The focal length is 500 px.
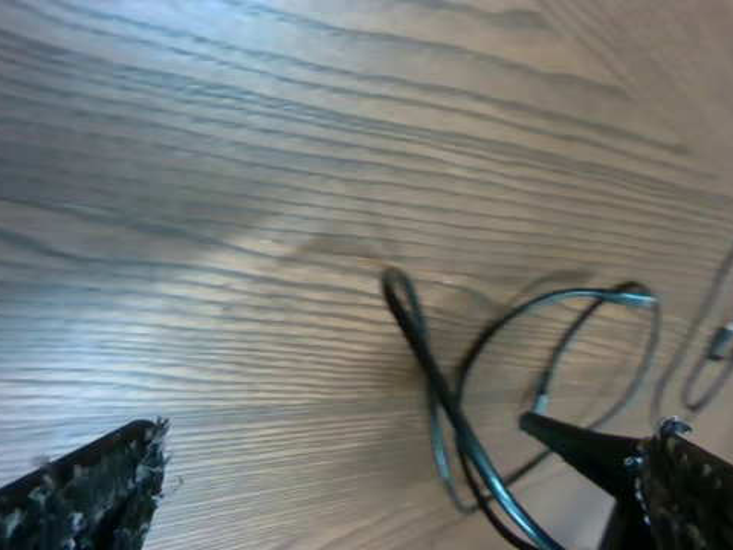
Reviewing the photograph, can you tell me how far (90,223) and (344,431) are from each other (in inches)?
6.12

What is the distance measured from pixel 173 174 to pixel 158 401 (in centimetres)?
8.4

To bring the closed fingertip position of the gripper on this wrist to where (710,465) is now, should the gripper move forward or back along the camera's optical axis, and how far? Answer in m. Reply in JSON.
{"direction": "back", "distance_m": 0.023}

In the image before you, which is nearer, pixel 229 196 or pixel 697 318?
pixel 229 196

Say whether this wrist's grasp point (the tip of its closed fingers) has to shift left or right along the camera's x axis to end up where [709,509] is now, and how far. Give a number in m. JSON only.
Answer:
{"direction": "right", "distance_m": 0.045}

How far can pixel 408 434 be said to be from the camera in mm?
285

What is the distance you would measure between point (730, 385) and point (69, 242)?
0.867 meters

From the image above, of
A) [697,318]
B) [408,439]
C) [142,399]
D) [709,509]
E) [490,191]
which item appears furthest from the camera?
[697,318]

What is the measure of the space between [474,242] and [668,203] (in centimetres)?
18.8

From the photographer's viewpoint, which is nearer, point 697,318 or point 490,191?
point 490,191

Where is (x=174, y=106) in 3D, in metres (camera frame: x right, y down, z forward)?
(-0.054, -0.048, 0.145)

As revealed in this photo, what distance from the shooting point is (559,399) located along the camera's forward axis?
1.246 feet

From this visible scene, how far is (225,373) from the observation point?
0.197 metres

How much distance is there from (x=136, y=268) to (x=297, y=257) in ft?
0.178

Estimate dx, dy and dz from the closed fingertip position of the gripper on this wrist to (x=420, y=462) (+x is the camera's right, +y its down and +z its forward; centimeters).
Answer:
(2.7, 8.3, 21.2)

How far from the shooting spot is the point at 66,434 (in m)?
0.174

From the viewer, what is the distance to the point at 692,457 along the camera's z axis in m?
0.076

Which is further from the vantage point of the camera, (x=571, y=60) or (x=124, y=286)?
(x=571, y=60)

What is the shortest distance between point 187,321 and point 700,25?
0.999ft

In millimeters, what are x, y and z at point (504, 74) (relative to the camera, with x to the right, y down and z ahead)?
(58, -84, 203)

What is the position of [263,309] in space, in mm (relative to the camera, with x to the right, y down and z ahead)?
(-39, 13, 193)

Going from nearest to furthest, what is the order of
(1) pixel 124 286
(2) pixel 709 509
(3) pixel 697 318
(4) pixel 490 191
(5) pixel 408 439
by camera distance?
(2) pixel 709 509 → (1) pixel 124 286 → (4) pixel 490 191 → (5) pixel 408 439 → (3) pixel 697 318

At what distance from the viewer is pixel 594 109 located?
0.245 metres

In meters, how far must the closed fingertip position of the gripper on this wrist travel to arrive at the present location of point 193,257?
0.105

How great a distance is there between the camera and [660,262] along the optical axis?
36.8cm

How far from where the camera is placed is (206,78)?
14.6 cm

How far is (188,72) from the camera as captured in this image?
14.3 cm
